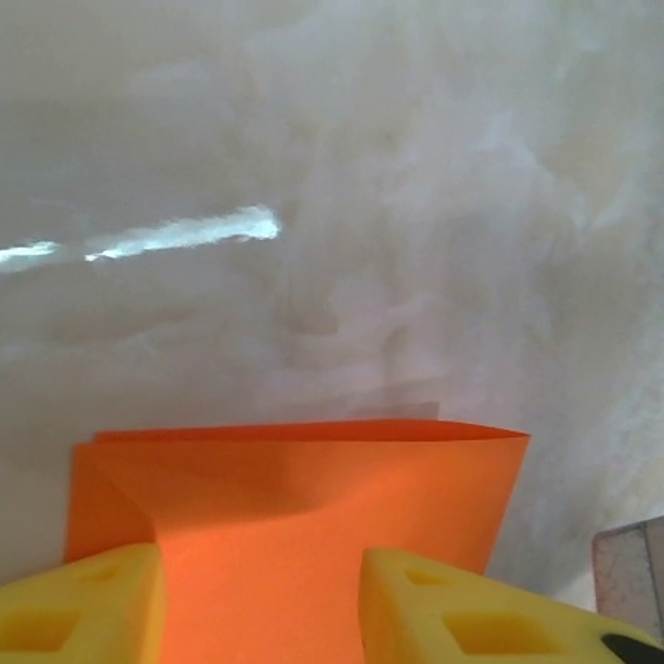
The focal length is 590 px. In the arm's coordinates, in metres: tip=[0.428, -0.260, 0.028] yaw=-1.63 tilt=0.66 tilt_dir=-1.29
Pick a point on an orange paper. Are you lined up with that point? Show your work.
Orange paper: at (264, 515)
Spot straight below the gripper: (229, 546)
Error right in the image: about 0.008 m
Error up in the image: about 0.004 m
Image right, in the arm's axes = (cos(yaw), sin(yaw)) = (cos(-1.63), sin(-1.63)) = (-0.059, -0.998)
Image up, in the arm's axes = (-sin(yaw), cos(yaw)) = (0.998, -0.059)
Move = error right * image right + error up * image up = 0.008 * (-0.059, -0.998) + 0.004 * (0.998, -0.059) = (0.004, -0.008) m
Goal = tip + move = (0.428, -0.260) + (0.004, -0.008) = (0.432, -0.268) m
Distance to move = sqrt(0.004^2 + (-0.008)^2) = 0.009 m
Lined up (within 0.02 m)? 0.009 < 0.02, so yes
